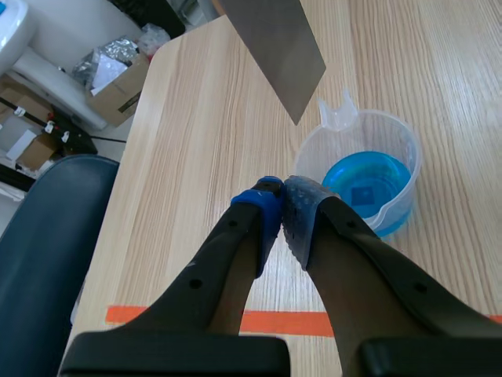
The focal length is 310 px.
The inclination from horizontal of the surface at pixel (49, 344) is 85 deg.
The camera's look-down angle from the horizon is 50 deg.
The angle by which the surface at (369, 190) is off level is 7 deg.
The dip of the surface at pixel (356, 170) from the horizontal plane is 48 deg.
